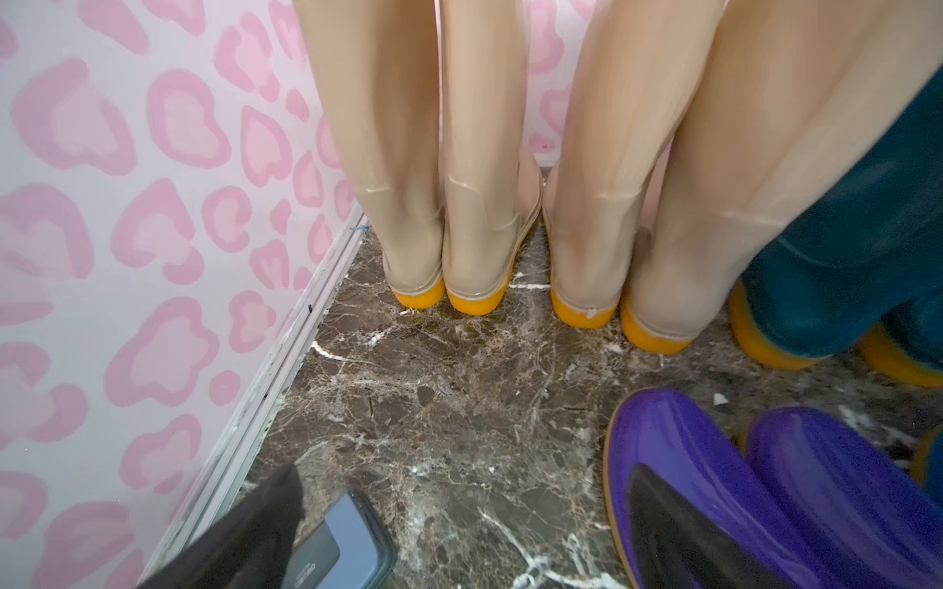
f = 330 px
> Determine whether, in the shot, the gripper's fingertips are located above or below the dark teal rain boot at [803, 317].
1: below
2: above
1
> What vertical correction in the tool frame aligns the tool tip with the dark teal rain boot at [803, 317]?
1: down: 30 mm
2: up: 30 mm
1
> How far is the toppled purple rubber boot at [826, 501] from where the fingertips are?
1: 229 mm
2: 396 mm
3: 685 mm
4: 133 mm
1
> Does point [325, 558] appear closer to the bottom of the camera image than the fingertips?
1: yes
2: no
1
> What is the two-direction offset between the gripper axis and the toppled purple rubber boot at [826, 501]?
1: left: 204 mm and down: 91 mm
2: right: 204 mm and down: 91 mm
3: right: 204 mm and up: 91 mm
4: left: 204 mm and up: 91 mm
2
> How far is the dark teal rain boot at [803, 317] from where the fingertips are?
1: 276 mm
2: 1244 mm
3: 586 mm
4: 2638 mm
1
